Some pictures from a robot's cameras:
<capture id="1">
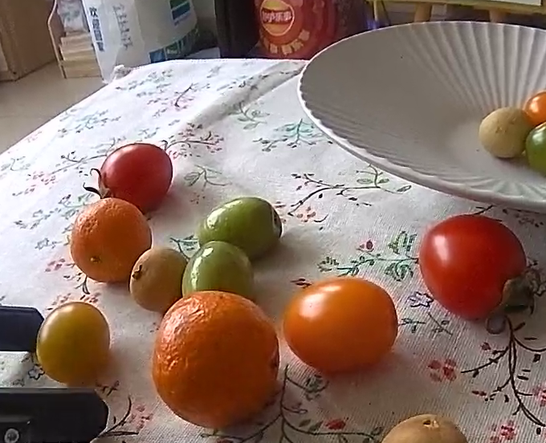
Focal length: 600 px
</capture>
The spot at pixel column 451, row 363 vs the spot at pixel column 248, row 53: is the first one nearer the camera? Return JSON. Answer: {"result": true}
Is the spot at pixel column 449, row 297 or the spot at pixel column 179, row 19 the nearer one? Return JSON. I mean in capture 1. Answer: {"result": "spot at pixel column 449, row 297"}
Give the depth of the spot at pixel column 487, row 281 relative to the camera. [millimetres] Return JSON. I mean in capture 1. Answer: {"result_mm": 184}
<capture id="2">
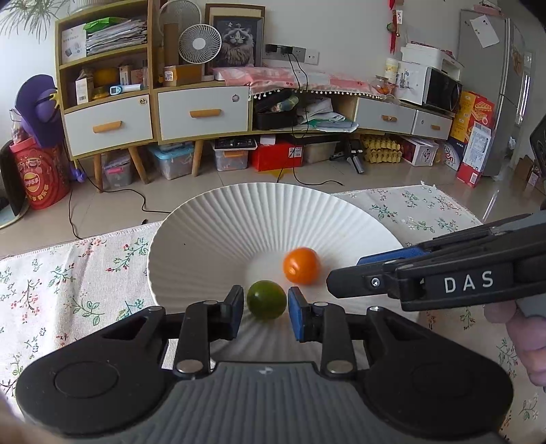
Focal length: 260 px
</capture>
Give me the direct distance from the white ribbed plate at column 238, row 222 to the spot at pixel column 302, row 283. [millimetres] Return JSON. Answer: {"result_mm": 83}
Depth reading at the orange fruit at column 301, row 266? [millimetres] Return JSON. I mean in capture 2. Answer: {"result_mm": 194}
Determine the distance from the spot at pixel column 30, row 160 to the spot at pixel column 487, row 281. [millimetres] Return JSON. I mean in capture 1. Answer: {"result_mm": 355}
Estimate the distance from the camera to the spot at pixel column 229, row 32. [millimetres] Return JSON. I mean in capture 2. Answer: {"result_mm": 884}
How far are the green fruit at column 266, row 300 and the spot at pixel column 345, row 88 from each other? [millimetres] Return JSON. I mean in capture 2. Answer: {"result_mm": 1176}
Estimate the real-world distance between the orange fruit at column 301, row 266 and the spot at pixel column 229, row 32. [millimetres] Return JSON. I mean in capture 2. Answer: {"result_mm": 1188}
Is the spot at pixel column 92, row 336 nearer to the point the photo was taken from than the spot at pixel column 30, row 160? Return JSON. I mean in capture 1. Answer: {"result": true}
